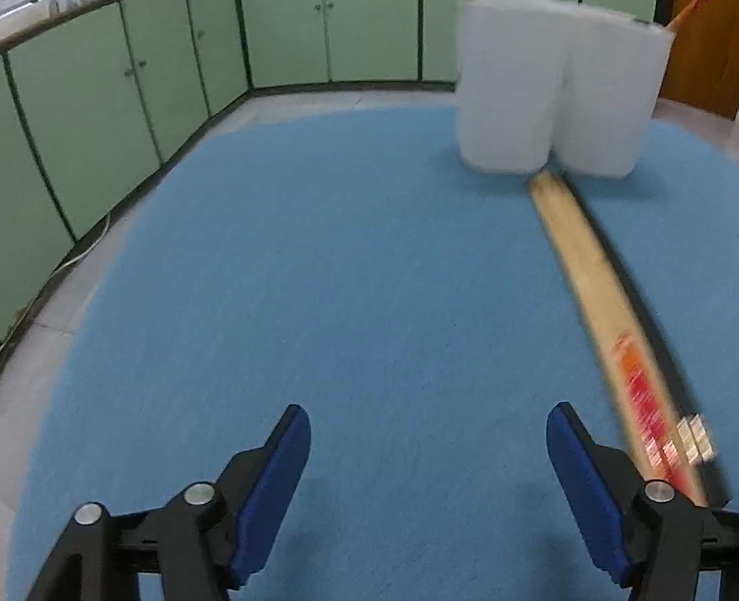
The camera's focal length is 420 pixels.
Q1. Distance of the point at column 558, row 267 from the lens? Use a full sentence.
A1. From where the picture was taken, the point at column 558, row 267 is about 20.2 centimetres away.

Q2. Tell me how much more distant the point at column 293, row 174 is than the point at column 583, row 128. Use a full sentence.
A2. The point at column 293, row 174 is more remote from the camera than the point at column 583, row 128 by 4.8 centimetres.

Q3. If I'm looking through this camera, how far away is the point at column 452, row 468? Use a full sentence.
A3. The z-distance from the camera to the point at column 452, row 468 is 13.7 centimetres.

Q4. is the point at column 538, row 538 closer than 30 centimetres to the camera
Return a boolean.
A4. True

Q5. In this picture, how far from the camera is the point at column 325, row 60? Use a full sentence.
A5. Relative to the camera, the point at column 325, row 60 sits at a depth of 185.6 centimetres.

Q6. What's the distance from my viewpoint to the point at column 227, row 81? Use a full sentence.
A6. The point at column 227, row 81 appears at a camera distance of 179.2 centimetres.

